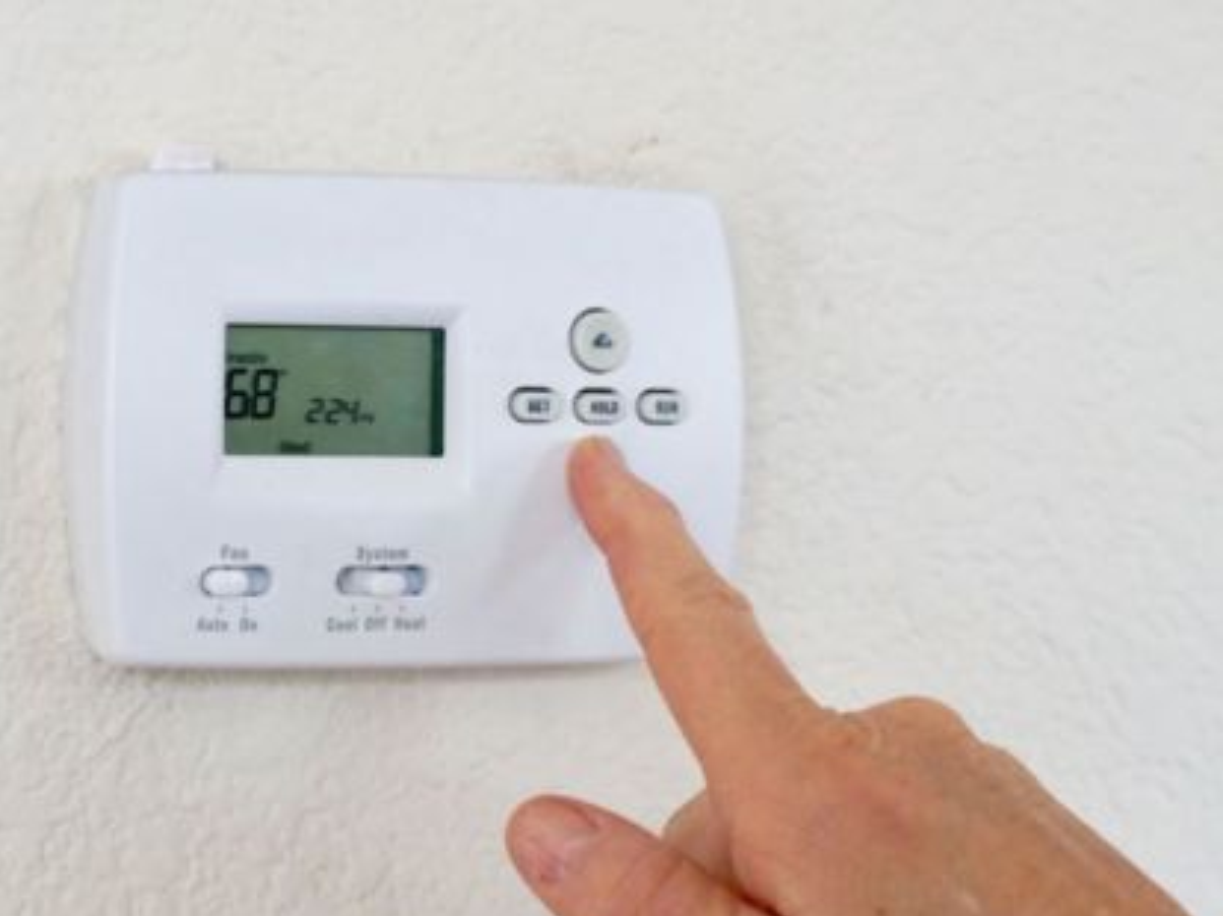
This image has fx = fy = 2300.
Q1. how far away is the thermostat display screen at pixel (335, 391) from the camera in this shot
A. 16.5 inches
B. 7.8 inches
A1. A.

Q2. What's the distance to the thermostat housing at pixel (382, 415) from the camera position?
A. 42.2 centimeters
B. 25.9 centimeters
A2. A.

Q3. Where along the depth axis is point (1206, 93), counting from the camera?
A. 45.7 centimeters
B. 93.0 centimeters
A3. A.

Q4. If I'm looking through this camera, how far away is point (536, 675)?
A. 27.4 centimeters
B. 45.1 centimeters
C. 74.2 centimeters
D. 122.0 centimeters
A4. B.

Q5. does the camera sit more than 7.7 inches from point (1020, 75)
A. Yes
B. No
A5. A.

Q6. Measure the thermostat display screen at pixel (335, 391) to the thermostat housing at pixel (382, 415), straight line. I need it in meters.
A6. 0.010 meters

